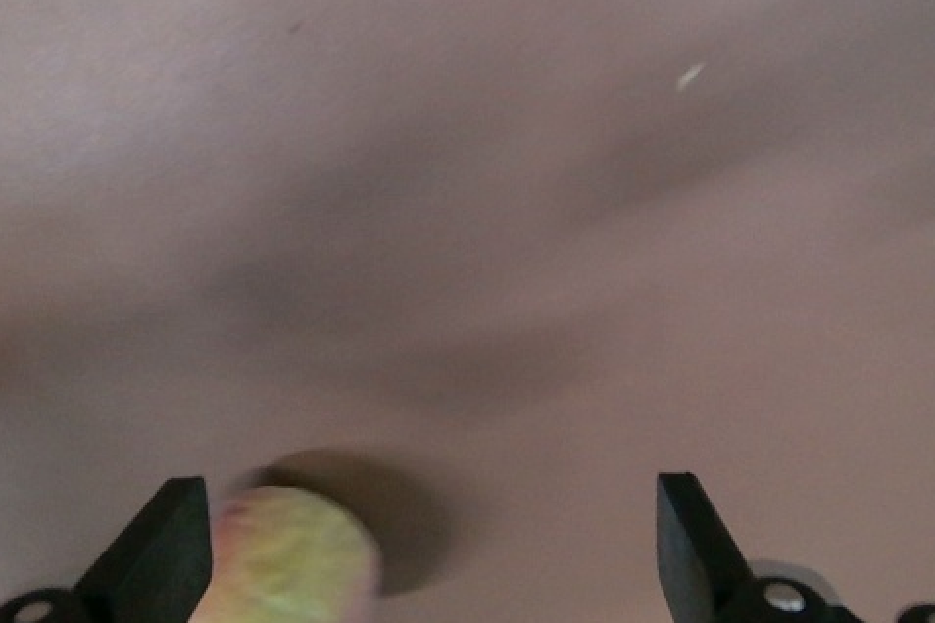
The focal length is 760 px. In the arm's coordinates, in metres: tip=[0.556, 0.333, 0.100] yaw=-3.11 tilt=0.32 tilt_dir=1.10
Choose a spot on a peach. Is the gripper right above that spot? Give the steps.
Peach: at (275, 580)
Spot straight below the gripper: (493, 276)
Gap right in the image ~ -0.071 m
Gap up in the image ~ -0.100 m
Image right, in the arm's axes = (cos(yaw), sin(yaw)) = (cos(-3.11), sin(-3.11)) = (-1.000, -0.032)
Image up, in the arm's axes = (-sin(yaw), cos(yaw)) = (0.032, -1.000)
Move = gap right * image right + gap up * image up = -0.071 * (-1.000, -0.032) + (-0.100) * (0.032, -1.000) = (0.068, 0.102) m
New position = tip + move = (0.556, 0.333) + (0.068, 0.102) = (0.624, 0.435) m
Length of the move = sqrt(0.068**2 + 0.102**2) = 0.123 m
Lined up (within 0.02 m)? 0.123 >= 0.02, so no
